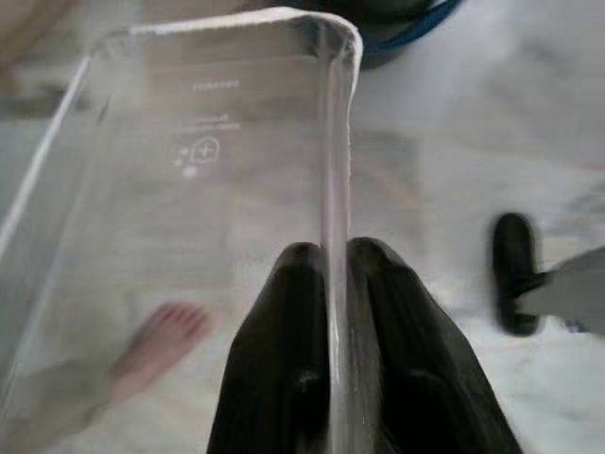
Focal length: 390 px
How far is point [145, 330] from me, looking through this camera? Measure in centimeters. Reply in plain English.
About 59.4 cm.
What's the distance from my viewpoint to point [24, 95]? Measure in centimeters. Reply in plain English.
That's 83.3 cm.
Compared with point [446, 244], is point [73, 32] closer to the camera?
Nope
